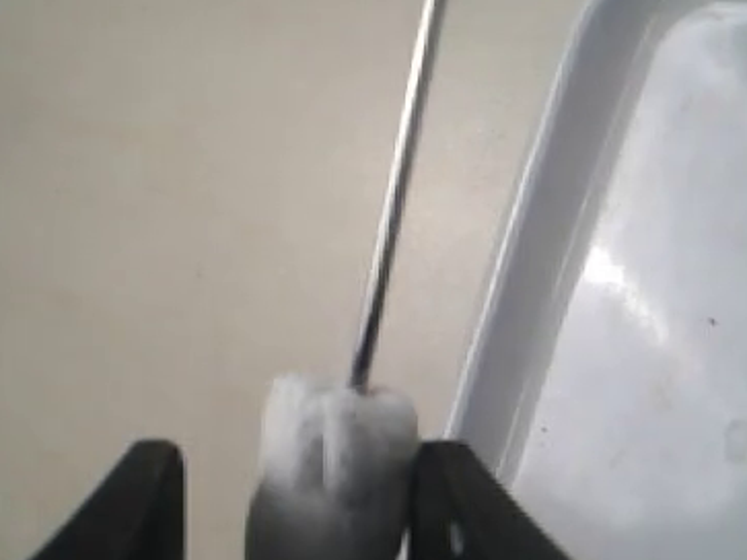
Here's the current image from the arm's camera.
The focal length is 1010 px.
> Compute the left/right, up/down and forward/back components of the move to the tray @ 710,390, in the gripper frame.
8.5 centimeters right, then 3.0 centimeters down, then 8.3 centimeters forward
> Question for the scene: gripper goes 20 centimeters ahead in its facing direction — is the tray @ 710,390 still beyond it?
No
